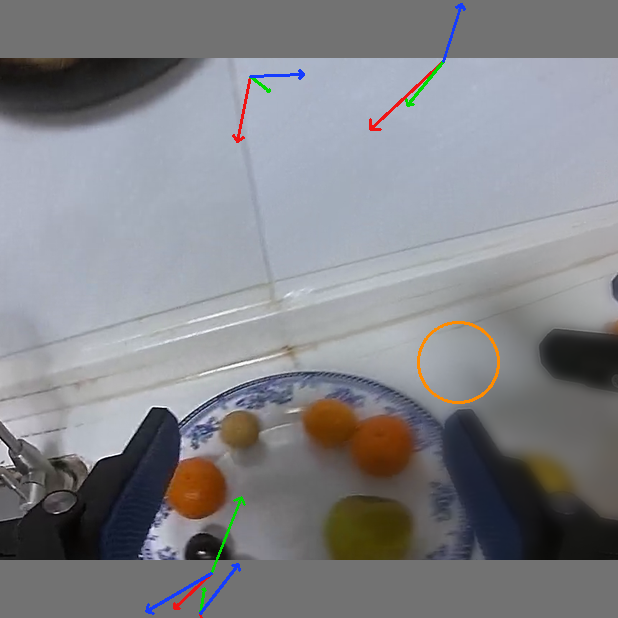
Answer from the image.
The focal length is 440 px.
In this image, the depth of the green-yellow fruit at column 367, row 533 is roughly 8.1 inches.
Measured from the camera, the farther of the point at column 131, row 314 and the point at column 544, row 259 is the point at column 544, row 259.
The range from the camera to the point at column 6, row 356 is 12.3 inches.
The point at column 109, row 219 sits 10.9 inches from the camera.
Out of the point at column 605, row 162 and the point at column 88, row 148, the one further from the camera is the point at column 605, row 162.
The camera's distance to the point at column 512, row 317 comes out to 14.7 inches.
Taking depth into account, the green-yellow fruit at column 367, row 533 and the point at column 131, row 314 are 9.3 inches apart.
